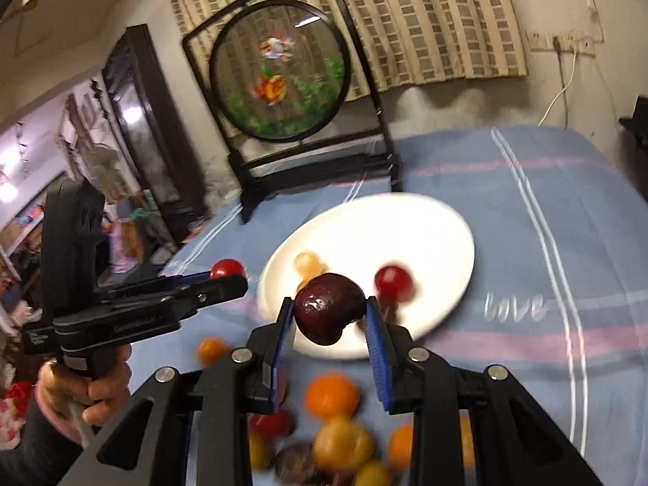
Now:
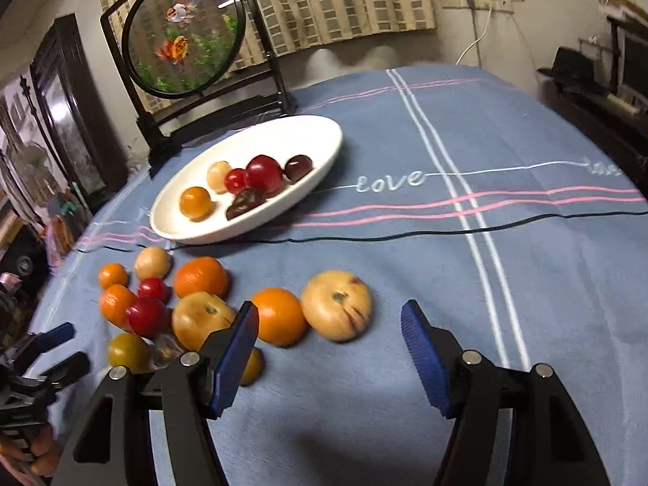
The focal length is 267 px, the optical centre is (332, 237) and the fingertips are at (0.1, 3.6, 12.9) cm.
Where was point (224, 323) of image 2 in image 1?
[363, 451]
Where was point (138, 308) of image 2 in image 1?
[266, 420]
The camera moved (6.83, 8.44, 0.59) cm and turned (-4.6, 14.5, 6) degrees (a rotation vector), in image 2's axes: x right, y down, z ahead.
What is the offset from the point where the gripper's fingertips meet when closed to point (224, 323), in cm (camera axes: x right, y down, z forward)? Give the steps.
Same point in image 1: (363, 451)
Lens distortion: too large to triangulate
Depth by eye: about 15.5 cm
Right of the camera: about -6.9 cm
Down from the camera: about 5.5 cm
From the fingertips = (right, down, depth) - fingertips = (-6.9, 5.5, 15.5) - (0.1, 3.6, 12.9) = (-7.0, 1.9, 2.6) cm
Between the fingers? no
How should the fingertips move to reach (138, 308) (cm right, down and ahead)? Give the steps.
Same point in image 1: (266, 420)
Lens distortion: too large to triangulate
Depth by eye: about 16.8 cm
Right of the camera: about -15.6 cm
Down from the camera: about 5.8 cm
From the fingertips = (right, down, depth) - fingertips = (-15.6, 5.8, 16.8) - (0.1, 3.6, 12.9) = (-15.7, 2.2, 3.9) cm
Between the fingers? no
